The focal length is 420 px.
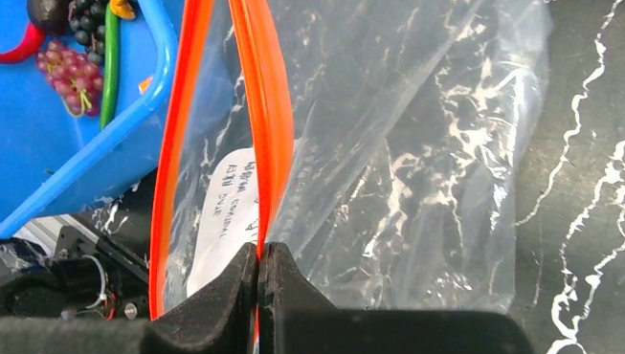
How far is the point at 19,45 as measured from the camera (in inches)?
20.59

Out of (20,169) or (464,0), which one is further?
(20,169)

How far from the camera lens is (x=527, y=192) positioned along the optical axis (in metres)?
0.300

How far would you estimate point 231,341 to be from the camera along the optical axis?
0.247ft

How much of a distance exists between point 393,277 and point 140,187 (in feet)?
1.029

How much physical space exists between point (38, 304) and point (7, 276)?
4.3 cm

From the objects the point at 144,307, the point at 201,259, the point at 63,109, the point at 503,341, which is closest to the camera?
the point at 503,341

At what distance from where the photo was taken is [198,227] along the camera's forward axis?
1.424 feet

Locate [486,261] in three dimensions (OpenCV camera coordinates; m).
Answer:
(0.126, 0.062, 0.307)

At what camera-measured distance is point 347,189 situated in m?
0.360

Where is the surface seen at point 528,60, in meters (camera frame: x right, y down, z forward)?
(0.152, -0.082, 0.307)

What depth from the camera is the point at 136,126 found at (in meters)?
0.317

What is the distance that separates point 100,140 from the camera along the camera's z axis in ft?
1.059

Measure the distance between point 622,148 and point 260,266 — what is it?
0.267 meters

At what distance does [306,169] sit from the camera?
1.248 ft

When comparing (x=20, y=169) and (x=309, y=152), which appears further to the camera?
(x=20, y=169)

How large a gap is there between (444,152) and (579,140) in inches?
3.38

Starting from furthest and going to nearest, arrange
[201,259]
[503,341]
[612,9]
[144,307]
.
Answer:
[144,307], [201,259], [612,9], [503,341]

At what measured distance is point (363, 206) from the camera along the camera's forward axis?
35.3 cm

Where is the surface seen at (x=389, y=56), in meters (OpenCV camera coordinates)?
(0.062, -0.099, 0.354)

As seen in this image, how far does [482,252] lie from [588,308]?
0.234ft

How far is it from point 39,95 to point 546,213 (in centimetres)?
57.2
